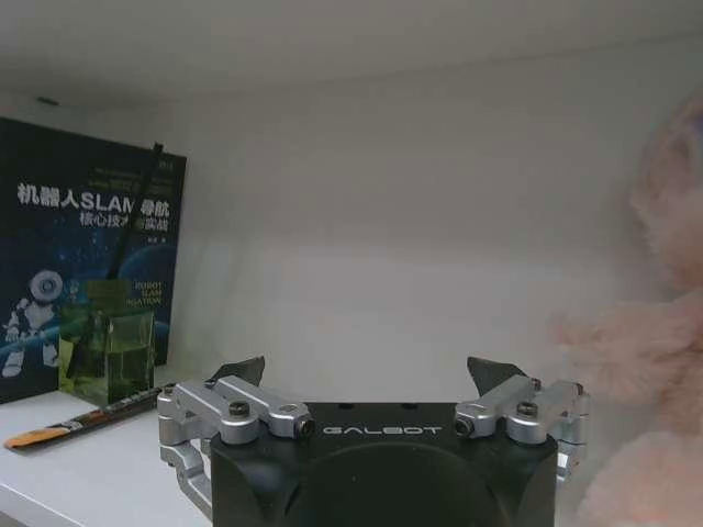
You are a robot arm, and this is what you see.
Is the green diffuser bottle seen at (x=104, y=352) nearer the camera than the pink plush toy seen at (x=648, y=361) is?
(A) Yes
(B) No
(B)
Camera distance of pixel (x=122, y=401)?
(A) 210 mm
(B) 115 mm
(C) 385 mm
(C)
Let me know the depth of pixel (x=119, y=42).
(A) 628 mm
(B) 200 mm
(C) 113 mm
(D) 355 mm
(D)
